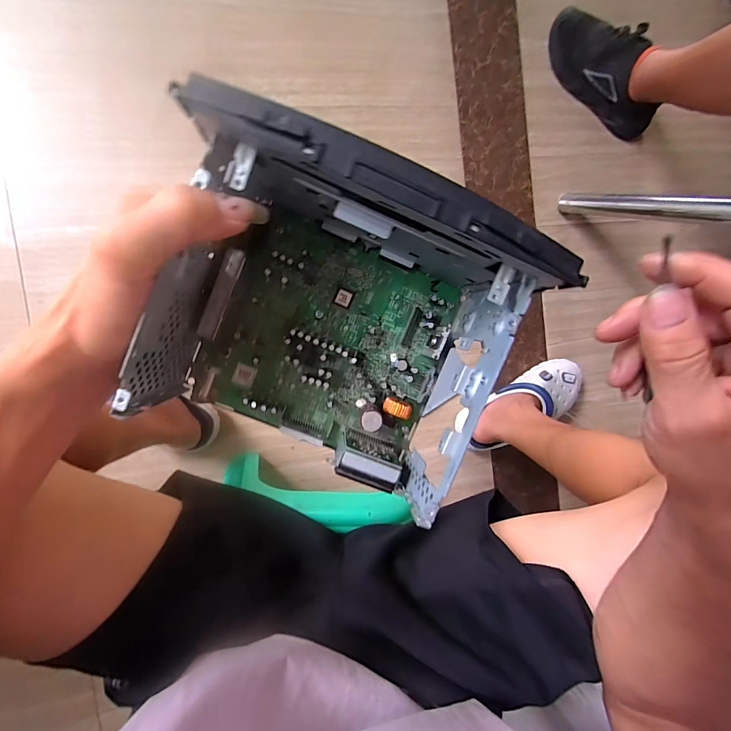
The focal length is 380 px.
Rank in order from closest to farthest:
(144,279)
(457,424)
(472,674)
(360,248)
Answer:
(144,279)
(360,248)
(472,674)
(457,424)

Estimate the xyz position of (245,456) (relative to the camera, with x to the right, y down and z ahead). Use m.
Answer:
(-0.220, 0.167, 0.698)

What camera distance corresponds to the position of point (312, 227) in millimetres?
276

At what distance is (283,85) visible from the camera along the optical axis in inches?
26.70

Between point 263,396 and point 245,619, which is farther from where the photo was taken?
point 245,619

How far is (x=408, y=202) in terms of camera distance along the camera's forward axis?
18.1 cm

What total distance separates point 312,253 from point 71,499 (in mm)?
254

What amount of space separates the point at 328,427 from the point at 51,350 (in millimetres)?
172

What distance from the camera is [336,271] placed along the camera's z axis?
0.919 ft

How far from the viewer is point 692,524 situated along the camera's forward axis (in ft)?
0.733

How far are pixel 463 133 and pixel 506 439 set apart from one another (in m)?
0.574

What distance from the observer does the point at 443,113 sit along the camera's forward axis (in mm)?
715

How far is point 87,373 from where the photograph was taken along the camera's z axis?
0.189m

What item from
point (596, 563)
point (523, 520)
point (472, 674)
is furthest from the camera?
point (523, 520)

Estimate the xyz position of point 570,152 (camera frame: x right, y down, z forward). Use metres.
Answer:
(0.399, -0.415, 0.741)

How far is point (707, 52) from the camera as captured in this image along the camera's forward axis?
1.701 feet

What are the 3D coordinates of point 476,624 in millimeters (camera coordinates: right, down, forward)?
(107, 249, 365)

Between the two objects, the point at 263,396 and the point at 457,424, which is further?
the point at 457,424

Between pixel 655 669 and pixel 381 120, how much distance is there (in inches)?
32.45

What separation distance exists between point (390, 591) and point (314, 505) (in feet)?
0.605

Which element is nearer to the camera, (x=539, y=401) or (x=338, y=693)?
(x=338, y=693)

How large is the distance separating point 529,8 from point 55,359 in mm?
996

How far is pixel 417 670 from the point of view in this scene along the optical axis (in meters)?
0.358
